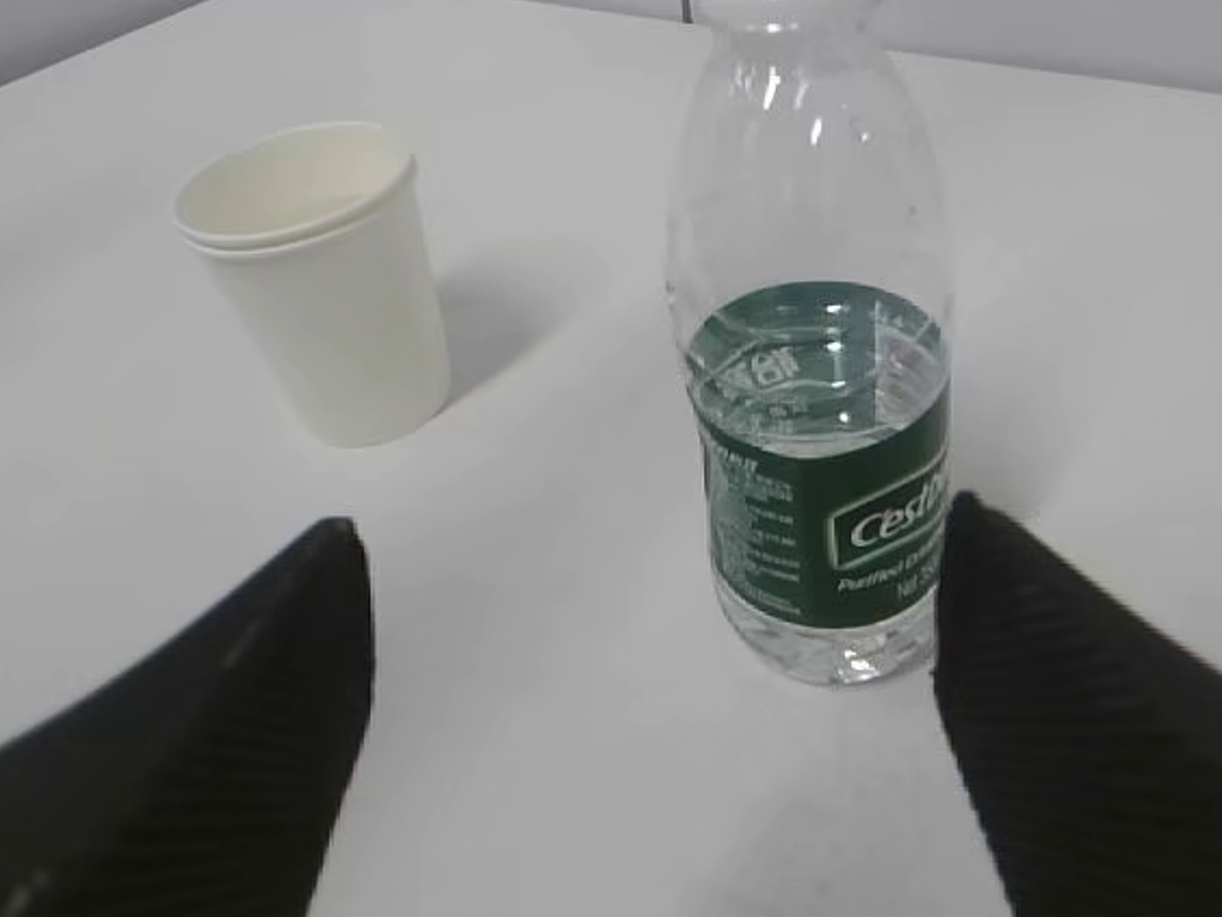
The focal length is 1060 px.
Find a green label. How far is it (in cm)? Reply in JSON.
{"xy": [824, 538], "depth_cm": 22.1}
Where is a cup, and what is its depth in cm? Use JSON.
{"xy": [276, 250], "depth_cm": 29.8}
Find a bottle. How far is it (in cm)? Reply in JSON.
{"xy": [811, 250], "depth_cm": 19.3}
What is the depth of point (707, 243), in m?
0.198
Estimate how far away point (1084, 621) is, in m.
0.092
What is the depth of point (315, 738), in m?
0.102
